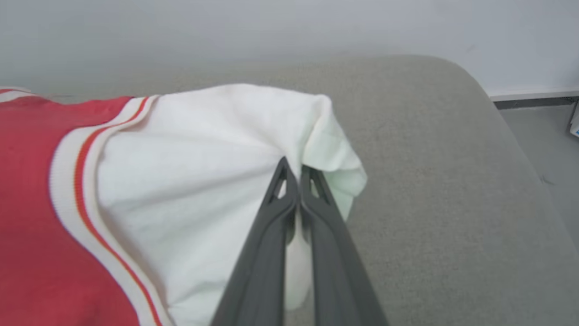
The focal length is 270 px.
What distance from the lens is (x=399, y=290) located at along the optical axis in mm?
237

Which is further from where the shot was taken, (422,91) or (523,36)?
(523,36)

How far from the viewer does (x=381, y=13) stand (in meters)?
0.502

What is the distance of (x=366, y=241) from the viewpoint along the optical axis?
25.7 centimetres

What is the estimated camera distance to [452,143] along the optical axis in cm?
31.6

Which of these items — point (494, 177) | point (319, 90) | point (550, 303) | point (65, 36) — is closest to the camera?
point (550, 303)

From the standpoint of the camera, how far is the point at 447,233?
0.260 meters

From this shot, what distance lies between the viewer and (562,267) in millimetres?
242

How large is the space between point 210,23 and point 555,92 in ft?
2.947

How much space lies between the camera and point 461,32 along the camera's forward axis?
54.9cm

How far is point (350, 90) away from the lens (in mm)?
361

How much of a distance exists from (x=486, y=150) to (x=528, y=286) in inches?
5.84

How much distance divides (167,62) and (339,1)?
0.368m

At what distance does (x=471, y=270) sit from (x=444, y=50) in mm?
526

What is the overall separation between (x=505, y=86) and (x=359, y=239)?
74.2 cm

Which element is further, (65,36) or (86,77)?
(86,77)

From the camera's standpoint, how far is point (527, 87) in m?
0.708

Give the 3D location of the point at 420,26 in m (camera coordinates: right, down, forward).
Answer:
(0.269, -0.281, 0.530)

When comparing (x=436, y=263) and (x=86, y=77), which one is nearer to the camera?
(x=436, y=263)

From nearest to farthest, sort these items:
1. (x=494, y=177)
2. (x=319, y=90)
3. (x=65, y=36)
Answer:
(x=494, y=177)
(x=319, y=90)
(x=65, y=36)

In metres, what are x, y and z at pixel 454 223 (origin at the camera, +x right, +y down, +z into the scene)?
(0.163, 0.060, 0.265)

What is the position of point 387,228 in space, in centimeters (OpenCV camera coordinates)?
(9.6, 6.4, 26.4)

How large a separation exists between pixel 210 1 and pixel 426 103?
39.6 cm
